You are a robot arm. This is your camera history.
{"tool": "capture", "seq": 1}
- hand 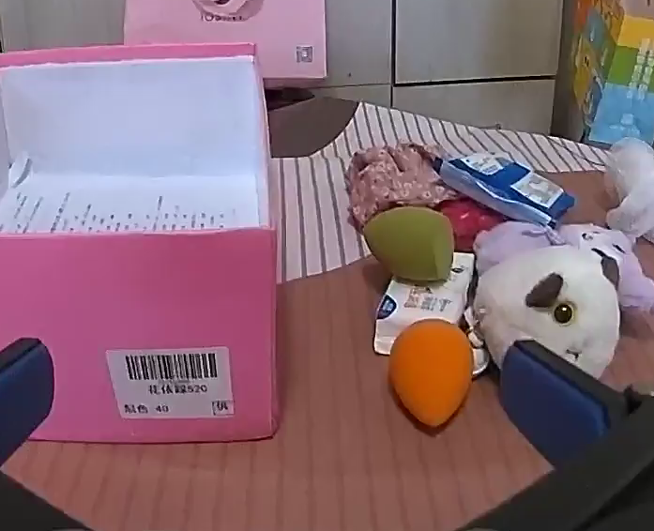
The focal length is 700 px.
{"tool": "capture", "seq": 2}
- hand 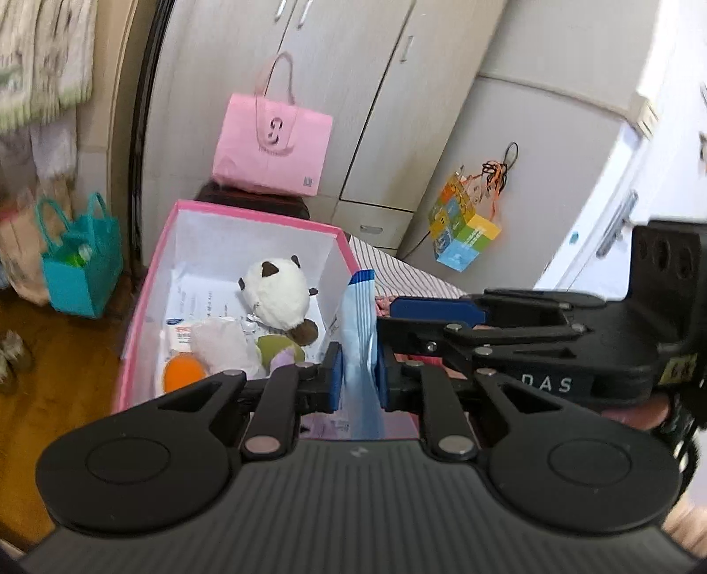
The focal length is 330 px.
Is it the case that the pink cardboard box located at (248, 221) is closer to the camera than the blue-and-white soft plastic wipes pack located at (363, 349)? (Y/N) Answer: N.
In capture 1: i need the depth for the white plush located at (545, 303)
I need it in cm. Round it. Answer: 30cm.
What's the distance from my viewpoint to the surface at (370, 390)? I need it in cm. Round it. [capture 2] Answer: 13cm.
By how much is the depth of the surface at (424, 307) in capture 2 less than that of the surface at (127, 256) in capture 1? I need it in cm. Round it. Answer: 6cm.
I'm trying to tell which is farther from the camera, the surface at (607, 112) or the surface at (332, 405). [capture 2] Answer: The surface at (607, 112).
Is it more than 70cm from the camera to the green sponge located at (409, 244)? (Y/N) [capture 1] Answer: N.
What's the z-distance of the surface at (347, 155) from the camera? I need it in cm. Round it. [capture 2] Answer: 108cm.
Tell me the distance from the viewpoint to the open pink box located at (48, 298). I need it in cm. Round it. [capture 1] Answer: 26cm.
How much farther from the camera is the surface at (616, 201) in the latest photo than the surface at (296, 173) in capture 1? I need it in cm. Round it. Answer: 9cm.
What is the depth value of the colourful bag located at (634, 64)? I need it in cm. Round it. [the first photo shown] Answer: 85cm.
